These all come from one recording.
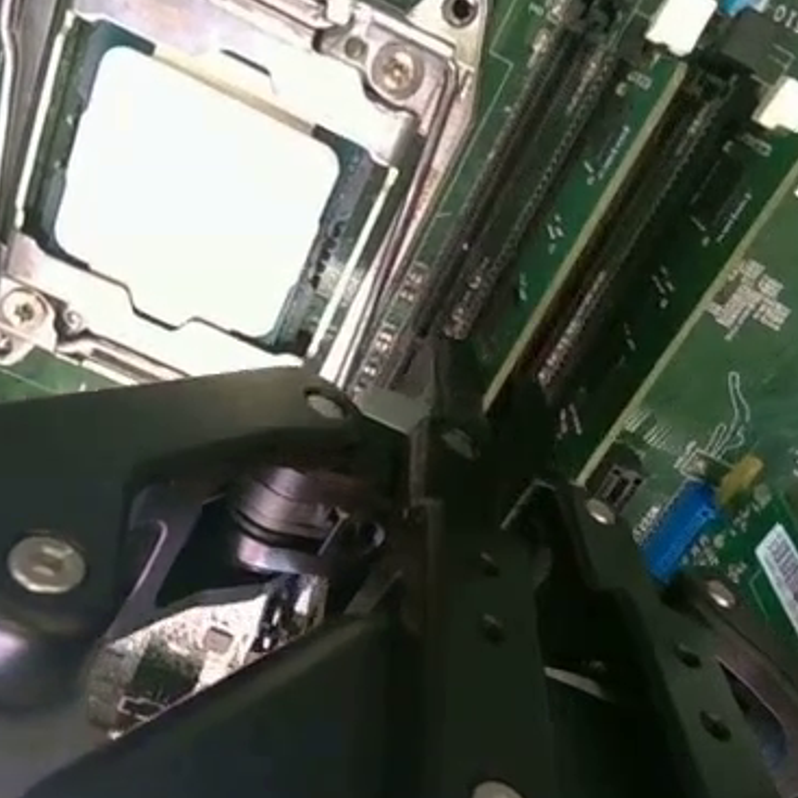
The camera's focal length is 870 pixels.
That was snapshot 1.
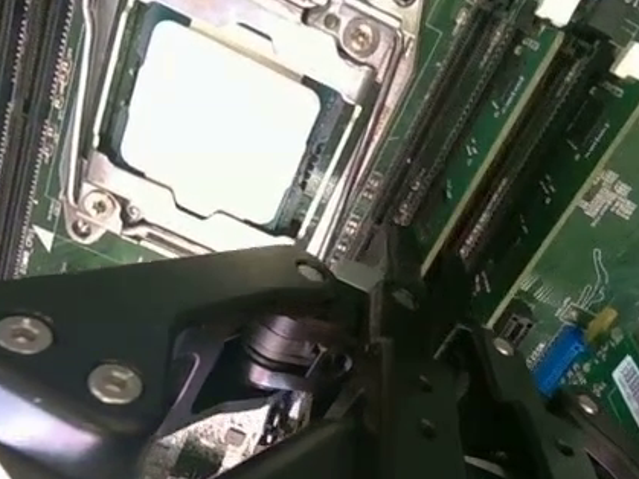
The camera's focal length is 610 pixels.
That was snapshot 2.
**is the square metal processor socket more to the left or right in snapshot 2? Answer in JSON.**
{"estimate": "left"}

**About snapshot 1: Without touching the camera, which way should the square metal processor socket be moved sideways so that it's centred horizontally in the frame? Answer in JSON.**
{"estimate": "right"}

